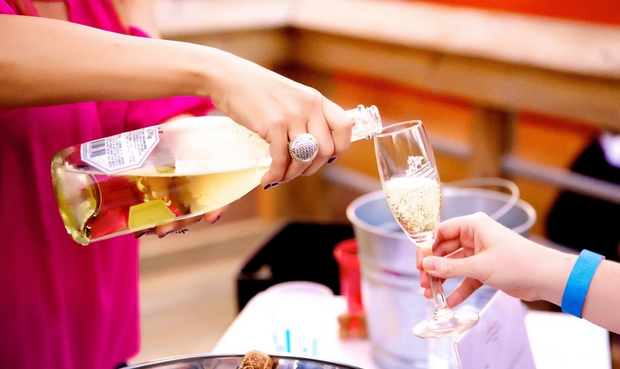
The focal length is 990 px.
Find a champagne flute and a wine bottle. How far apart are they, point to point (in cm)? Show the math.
Champagne flute: at (417, 209), depth ~ 91.3 cm
Wine bottle: at (165, 172), depth ~ 92.5 cm
Gap in the image plane ~ 23.6 cm
Depth gap = 92.5 - 91.3 = 1.2 cm
Straight-line distance = sqrt(gap in the image plane**2 + depth gap**2) = sqrt(23.6**2 + 1.2**2) = 23.6 cm
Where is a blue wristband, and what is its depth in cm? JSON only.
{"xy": [579, 282], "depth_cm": 86.8}
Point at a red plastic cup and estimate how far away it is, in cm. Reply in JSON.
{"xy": [349, 273], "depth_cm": 119.4}
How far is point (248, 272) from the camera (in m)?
1.64
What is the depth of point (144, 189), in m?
0.94
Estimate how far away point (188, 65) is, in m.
0.83
